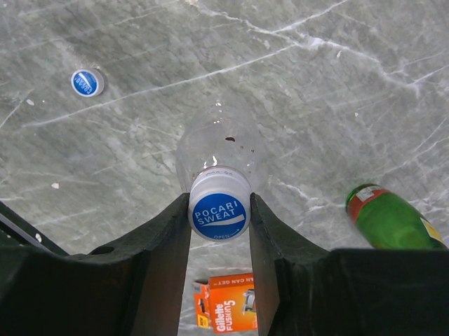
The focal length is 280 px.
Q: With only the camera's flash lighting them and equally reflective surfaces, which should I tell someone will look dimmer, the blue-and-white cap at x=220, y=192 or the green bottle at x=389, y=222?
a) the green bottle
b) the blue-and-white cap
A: a
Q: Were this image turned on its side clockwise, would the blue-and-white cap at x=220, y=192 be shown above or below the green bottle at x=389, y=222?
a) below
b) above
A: b
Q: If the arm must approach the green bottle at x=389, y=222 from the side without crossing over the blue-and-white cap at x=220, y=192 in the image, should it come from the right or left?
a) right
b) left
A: a
